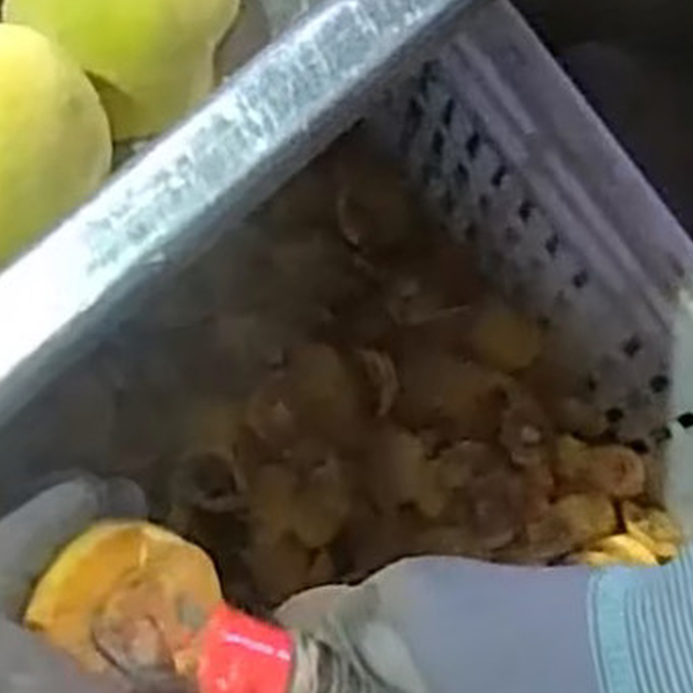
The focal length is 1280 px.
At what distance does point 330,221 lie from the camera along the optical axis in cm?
62.9

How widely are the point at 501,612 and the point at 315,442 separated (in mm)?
310

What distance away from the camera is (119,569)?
28.7cm

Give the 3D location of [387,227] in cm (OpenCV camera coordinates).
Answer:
(2.0, -5.8, 62.3)

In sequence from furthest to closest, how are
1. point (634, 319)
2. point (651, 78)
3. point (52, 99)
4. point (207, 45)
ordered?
point (651, 78) → point (634, 319) → point (207, 45) → point (52, 99)

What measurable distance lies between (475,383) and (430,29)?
1.092ft

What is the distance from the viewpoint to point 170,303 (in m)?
0.63

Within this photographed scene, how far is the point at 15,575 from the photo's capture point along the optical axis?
0.27 metres

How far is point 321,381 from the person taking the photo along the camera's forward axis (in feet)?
1.94

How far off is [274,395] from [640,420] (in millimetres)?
164

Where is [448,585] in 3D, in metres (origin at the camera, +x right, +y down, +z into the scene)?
(0.023, 0.054, 0.291)

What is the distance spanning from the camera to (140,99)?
0.30 metres

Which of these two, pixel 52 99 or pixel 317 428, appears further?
pixel 317 428

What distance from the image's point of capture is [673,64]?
81.0 centimetres

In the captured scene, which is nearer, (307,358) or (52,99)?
(52,99)

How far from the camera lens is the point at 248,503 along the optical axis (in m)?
0.58

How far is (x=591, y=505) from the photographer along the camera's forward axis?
570 mm

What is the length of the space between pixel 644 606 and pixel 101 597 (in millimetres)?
118

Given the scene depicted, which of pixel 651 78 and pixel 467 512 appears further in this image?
pixel 651 78

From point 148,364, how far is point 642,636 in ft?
1.31

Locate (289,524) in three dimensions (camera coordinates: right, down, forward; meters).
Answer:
(-0.026, 0.080, 0.581)

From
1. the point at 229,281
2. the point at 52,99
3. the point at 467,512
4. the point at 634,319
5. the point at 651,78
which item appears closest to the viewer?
the point at 52,99

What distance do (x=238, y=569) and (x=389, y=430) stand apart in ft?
0.30
